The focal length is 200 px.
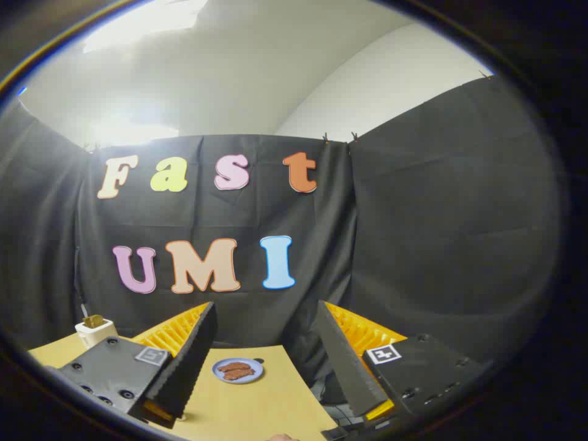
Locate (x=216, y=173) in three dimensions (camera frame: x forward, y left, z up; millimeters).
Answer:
(1062, 436, 317)

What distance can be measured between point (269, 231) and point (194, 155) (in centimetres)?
70.3

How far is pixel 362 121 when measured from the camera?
1.111 metres

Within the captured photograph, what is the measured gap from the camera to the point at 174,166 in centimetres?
100.6

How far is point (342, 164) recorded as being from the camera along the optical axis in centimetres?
123.5

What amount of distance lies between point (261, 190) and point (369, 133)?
754mm

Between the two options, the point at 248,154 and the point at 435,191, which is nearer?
the point at 435,191

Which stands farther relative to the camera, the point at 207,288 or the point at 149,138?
the point at 149,138

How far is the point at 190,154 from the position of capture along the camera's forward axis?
1047 millimetres

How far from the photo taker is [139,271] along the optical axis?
83.0cm

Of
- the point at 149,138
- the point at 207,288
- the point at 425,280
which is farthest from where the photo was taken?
the point at 149,138

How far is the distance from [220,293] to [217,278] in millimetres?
85

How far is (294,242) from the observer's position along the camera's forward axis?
1.051 m

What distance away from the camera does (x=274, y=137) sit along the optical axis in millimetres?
1221

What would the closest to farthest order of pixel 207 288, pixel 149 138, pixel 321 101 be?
1. pixel 207 288
2. pixel 149 138
3. pixel 321 101

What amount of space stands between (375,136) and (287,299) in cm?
112.7

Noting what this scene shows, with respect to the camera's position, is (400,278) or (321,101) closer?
(400,278)

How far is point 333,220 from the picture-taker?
110.2 cm

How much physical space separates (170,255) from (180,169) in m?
0.571

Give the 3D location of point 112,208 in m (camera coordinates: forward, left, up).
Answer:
(0.853, 1.096, 0.101)

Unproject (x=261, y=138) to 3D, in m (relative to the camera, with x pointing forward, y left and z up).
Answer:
(1.198, 0.196, 0.618)

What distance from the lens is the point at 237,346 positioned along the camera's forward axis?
830 mm

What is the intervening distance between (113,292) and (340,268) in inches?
54.26
